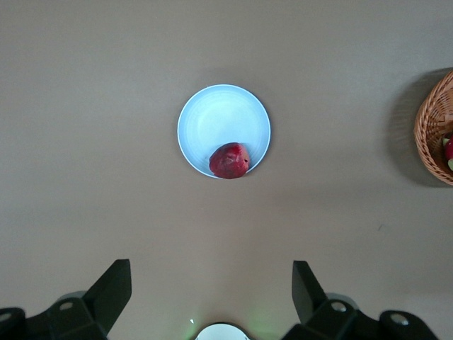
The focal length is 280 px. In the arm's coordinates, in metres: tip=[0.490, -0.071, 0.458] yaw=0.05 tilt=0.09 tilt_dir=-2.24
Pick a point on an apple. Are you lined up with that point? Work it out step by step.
Apple: pixel (229, 161)
Going straight down, the gripper lands at: (235, 172)
Offset right in the image ≈ -0.012 m
Offset up in the image ≈ 0.025 m
Image right, in the arm's axes = (cos(yaw), sin(yaw)) = (cos(0.05), sin(0.05)) = (0.999, 0.050)
Image up, in the arm's axes = (-sin(yaw), cos(yaw)) = (-0.050, 0.999)
Move = offset right × image right + offset up × image up = -0.012 × (0.999, 0.050) + 0.025 × (-0.050, 0.999) = (-0.013, 0.024) m
Target = tip + move = (0.490, -0.071) + (-0.013, 0.024) = (0.477, -0.047) m
Length of the move = √((-0.013)² + 0.024²) = 0.027 m
Lined up (within 0.02 m)? 0.027 ≥ 0.02, so no
